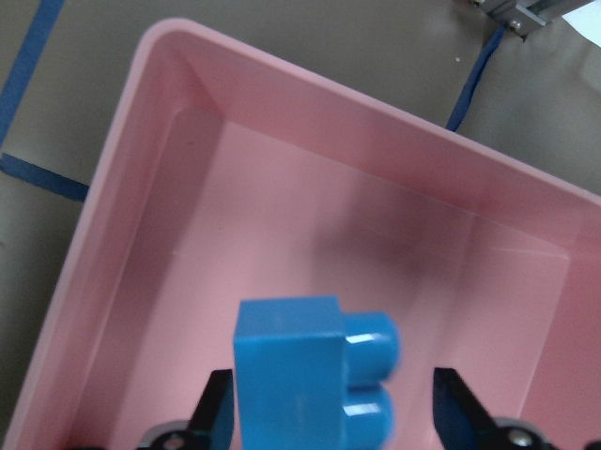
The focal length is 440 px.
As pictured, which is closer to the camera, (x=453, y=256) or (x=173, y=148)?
(x=173, y=148)

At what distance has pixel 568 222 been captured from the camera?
0.835ft

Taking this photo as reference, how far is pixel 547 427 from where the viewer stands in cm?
30.8

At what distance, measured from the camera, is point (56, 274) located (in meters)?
0.243

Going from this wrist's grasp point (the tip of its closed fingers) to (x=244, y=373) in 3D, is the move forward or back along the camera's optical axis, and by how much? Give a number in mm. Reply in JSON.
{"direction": "back", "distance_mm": 19}

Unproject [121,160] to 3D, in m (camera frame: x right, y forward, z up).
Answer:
(-0.067, 0.162, 0.025)

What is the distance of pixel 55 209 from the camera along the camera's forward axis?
24.1 cm

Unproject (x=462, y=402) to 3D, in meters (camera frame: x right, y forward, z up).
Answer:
(0.047, 0.129, -0.052)

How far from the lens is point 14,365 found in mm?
241

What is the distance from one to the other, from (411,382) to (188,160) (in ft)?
0.695

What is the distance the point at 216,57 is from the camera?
0.172 metres

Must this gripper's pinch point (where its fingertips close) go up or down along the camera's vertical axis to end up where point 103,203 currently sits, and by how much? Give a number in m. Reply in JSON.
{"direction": "up", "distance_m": 0.066}

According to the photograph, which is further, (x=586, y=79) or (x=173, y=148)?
(x=586, y=79)

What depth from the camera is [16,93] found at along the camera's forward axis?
0.232m

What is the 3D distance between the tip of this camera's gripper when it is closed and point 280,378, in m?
0.026

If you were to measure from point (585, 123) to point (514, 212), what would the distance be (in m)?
0.119

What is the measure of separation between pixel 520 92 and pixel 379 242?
15.0 cm

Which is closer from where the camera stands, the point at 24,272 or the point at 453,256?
the point at 24,272

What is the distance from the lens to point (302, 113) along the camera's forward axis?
0.686ft

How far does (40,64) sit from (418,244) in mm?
250

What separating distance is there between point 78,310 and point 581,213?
24.7cm

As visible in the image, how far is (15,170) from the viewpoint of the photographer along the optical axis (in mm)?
235

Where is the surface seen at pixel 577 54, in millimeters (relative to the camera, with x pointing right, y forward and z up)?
(202, 320, 127)

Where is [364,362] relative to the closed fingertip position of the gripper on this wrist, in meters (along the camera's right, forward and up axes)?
(0.011, 0.008, 0.005)

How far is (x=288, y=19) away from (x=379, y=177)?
11.3 centimetres

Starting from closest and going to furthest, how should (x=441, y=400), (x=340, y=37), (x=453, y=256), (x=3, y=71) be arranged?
(x=441, y=400) < (x=3, y=71) < (x=340, y=37) < (x=453, y=256)

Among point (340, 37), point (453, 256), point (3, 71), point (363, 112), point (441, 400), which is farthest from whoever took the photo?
point (453, 256)
